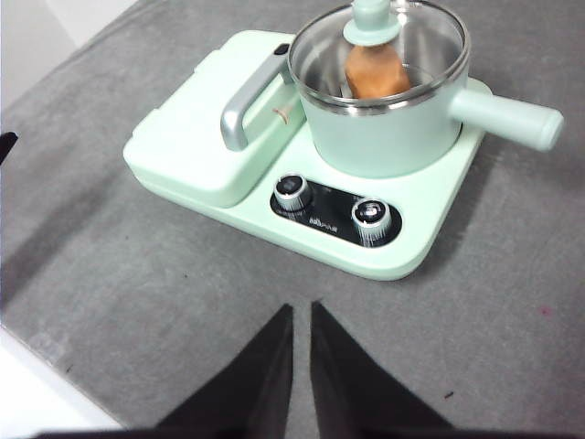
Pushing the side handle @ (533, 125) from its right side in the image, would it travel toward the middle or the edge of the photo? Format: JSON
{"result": "the middle"}
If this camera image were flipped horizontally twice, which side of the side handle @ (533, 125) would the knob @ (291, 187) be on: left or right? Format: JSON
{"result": "left"}
